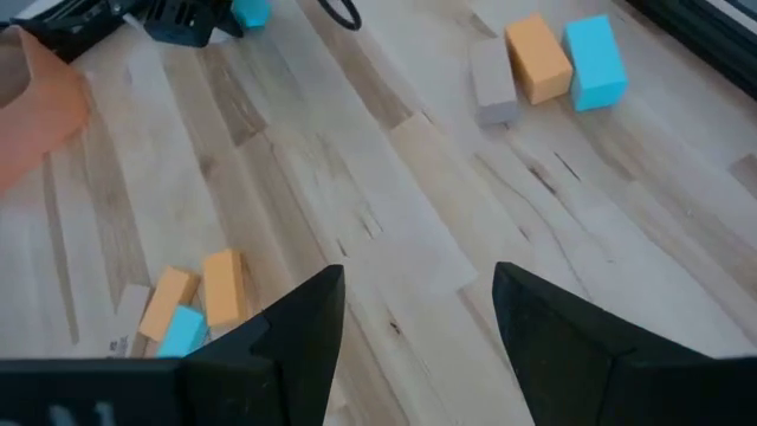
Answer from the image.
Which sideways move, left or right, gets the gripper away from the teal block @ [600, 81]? Left.
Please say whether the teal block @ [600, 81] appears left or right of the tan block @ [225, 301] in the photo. Right.
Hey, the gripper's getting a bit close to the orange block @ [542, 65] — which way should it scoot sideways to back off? Left.
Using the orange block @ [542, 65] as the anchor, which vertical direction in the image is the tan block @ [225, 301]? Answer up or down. Down.
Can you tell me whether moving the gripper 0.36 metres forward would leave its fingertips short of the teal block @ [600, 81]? No.
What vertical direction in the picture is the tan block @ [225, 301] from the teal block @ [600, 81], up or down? Down.
